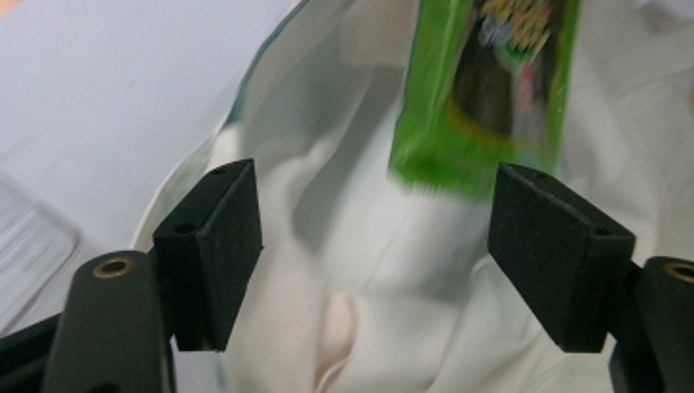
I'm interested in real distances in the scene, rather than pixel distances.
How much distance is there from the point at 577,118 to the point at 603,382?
5.96 inches

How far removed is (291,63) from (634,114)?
7.25 inches

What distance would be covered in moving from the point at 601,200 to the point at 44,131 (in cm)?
35.7

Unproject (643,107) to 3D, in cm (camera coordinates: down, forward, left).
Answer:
(-4.8, 21.9, -15.8)

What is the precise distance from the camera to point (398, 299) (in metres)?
0.204

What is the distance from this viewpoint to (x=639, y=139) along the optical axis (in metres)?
0.218

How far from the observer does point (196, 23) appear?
332 millimetres

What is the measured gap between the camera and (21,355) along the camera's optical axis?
0.065 meters

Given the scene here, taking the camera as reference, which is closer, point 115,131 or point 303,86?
point 303,86

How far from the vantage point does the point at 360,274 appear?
0.248 meters

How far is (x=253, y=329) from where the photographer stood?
15.1 centimetres

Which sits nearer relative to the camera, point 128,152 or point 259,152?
point 259,152

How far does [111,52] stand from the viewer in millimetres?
315

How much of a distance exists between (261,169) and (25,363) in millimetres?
126

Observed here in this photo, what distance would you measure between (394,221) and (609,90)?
0.144 m

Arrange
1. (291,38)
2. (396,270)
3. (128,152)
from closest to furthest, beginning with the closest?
1. (291,38)
2. (396,270)
3. (128,152)

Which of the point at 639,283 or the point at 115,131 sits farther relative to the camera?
the point at 115,131

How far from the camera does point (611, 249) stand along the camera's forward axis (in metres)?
0.074

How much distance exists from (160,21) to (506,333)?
0.334m

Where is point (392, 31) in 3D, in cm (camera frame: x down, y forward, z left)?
(-11.4, 28.4, -3.1)

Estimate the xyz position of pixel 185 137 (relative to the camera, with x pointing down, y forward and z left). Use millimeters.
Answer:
(-41, 286, 112)

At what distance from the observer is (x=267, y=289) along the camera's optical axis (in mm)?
159

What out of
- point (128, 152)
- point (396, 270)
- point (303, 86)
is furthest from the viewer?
point (128, 152)
